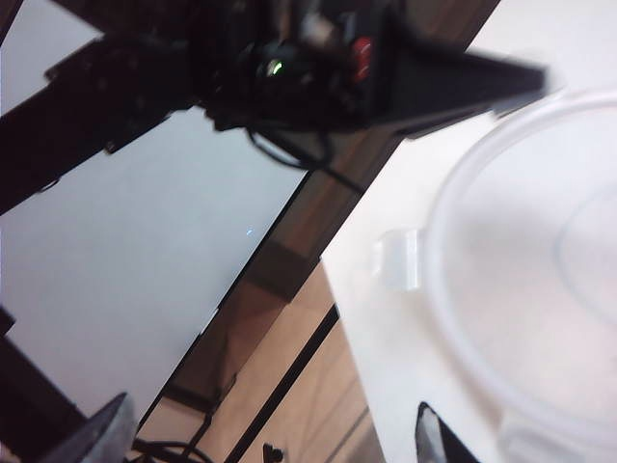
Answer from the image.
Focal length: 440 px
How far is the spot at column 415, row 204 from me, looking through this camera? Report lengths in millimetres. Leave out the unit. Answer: 492
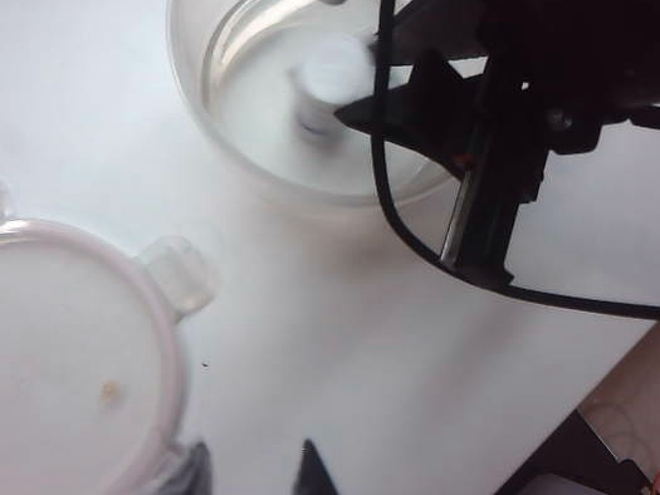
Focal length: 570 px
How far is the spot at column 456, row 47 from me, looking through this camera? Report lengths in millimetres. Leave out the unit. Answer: 204
